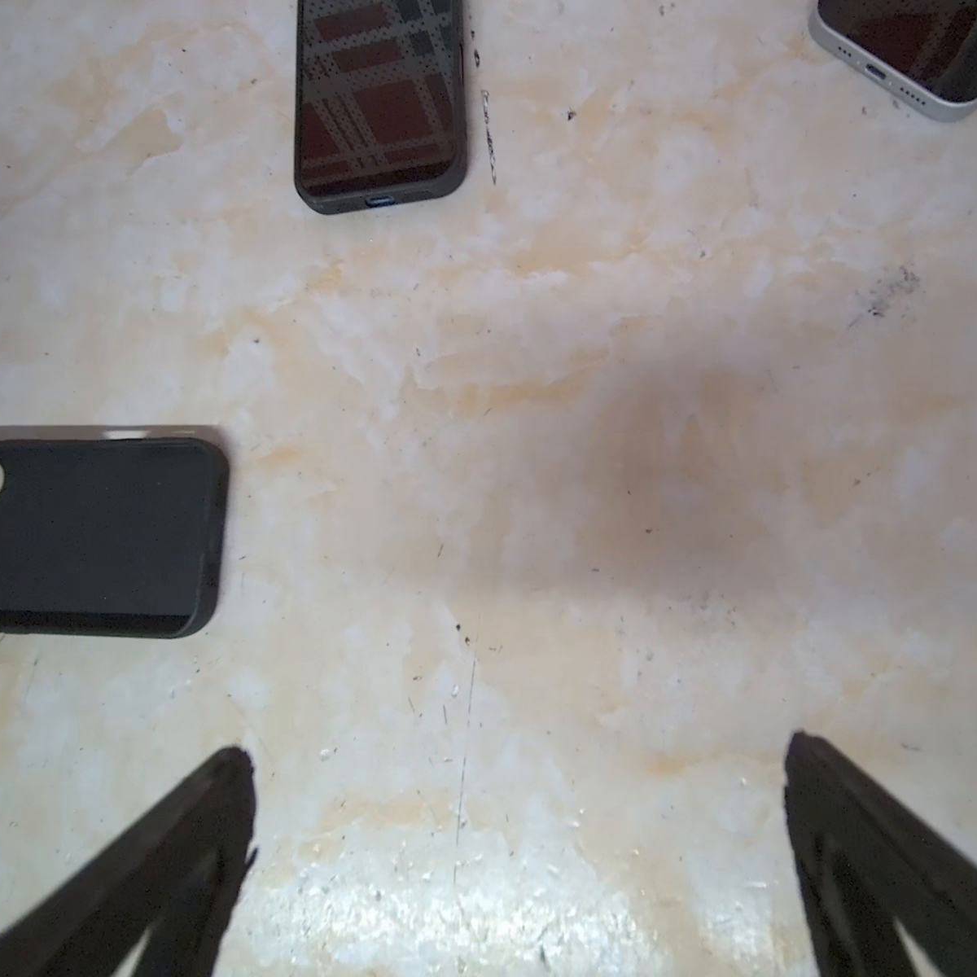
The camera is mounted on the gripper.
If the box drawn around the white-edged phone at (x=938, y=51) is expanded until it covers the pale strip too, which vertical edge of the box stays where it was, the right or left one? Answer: Right
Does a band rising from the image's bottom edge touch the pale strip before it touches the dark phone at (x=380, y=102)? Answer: Yes
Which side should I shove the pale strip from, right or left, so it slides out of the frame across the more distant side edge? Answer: Left
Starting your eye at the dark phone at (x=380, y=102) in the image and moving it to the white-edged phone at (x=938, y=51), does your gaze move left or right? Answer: Right
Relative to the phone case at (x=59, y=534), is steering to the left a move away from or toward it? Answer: Toward
